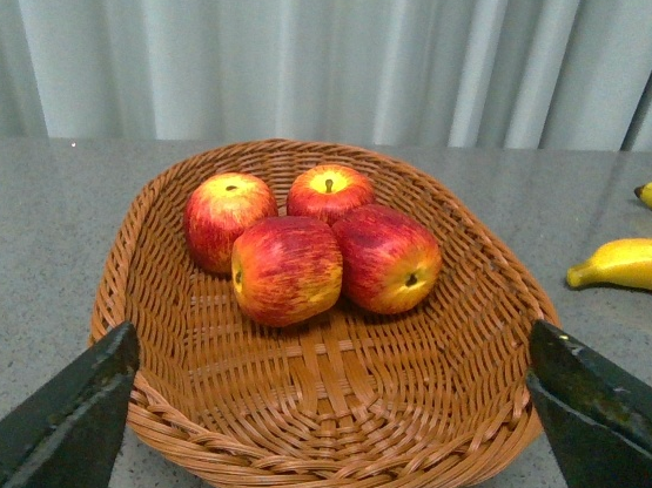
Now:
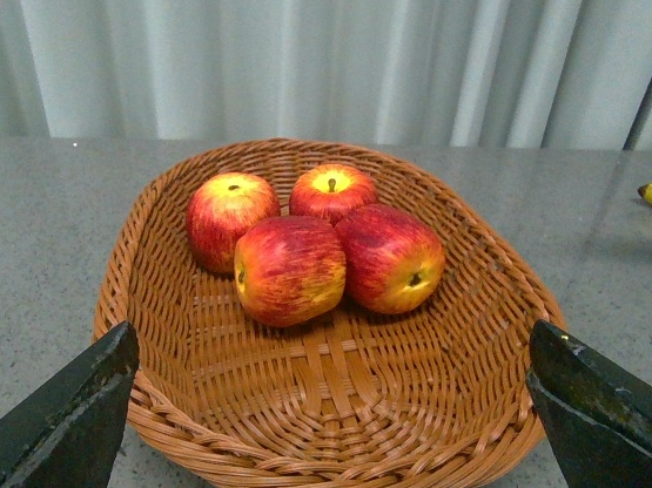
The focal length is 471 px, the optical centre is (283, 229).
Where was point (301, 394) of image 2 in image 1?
[297, 394]
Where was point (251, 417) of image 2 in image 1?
[248, 416]
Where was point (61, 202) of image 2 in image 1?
[59, 202]
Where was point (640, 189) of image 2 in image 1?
[637, 190]
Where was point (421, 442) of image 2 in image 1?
[416, 441]
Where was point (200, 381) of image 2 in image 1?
[197, 381]
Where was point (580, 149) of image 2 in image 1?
[578, 150]
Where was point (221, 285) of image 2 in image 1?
[218, 285]
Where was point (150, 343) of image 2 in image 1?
[147, 342]
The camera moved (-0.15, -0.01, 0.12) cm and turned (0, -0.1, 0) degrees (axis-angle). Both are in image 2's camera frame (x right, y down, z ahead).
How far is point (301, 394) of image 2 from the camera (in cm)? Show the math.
Same point in image 1: (297, 394)
Lens distortion: small
Without the rotation = (297, 394) rotated by (0, 0.1, 0) degrees = (298, 394)
Disparity in x = 298 − 301 = -3 px, too small to triangulate
Depth by eye ≈ 25.6 cm
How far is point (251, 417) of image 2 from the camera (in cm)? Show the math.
Same point in image 1: (248, 416)
Lens distortion: small
Without the rotation = (248, 416) rotated by (0, 0.1, 0) degrees = (249, 416)
Disparity in x = 249 − 251 = -2 px, too small to triangulate
Depth by eye ≈ 24.1 cm
